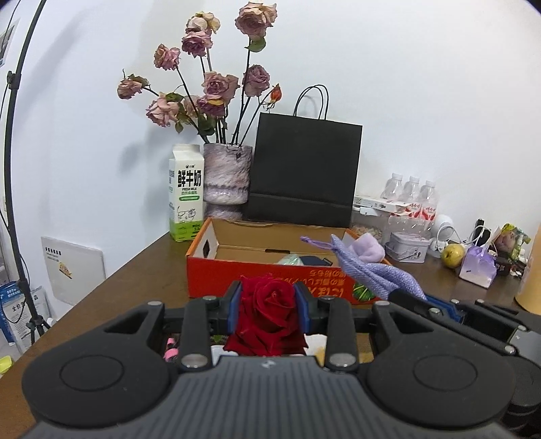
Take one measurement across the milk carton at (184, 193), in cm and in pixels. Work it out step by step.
True size: about 8.1 cm
Edges: (169, 193), (203, 193)
Size in the image = 203 - 169 = 34 px
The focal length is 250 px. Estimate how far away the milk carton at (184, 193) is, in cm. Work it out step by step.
Depth = focal length * true size / size in the image = 250 * 8.1 / 34 = 59.6 cm
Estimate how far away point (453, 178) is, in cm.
66.1
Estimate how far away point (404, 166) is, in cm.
66.7
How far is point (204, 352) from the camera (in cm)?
6.3
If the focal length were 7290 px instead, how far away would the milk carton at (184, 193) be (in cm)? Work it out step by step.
Depth = focal length * true size / size in the image = 7290 * 8.1 / 34 = 1736.7 cm
